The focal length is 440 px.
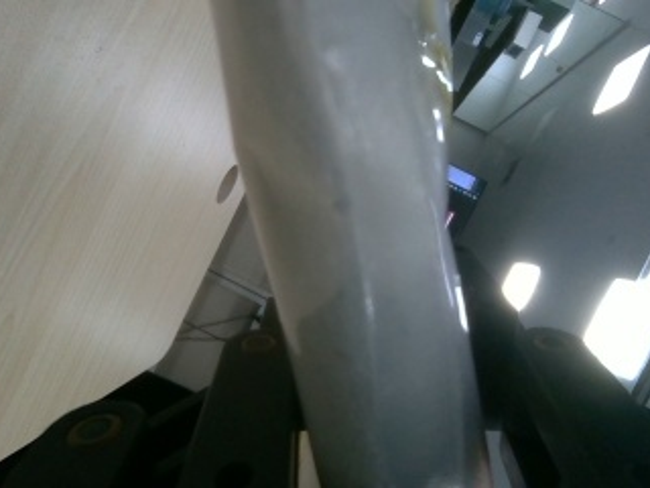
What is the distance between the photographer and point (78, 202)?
31.4 centimetres

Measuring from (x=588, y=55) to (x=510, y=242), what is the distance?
200.1 centimetres

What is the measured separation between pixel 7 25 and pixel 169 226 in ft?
1.03

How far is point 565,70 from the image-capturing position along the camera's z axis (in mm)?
4404

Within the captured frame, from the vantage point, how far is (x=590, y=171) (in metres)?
3.74

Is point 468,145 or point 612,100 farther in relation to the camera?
point 468,145

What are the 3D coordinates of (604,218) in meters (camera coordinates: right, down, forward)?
(2.219, -0.201, 3.419)

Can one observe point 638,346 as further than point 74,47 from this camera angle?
Yes

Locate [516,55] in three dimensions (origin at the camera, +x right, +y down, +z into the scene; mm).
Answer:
(1959, -1917, 4420)

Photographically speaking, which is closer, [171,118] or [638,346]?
[171,118]

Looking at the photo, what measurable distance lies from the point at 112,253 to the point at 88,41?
240 mm

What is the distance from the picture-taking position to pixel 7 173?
0.791 ft

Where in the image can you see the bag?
[356, 234]

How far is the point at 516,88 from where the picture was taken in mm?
4535

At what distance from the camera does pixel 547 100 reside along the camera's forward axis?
454.4 centimetres

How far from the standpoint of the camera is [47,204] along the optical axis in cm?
28.9

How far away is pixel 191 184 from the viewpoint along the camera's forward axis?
1.505 ft

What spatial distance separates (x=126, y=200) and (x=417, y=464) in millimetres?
360
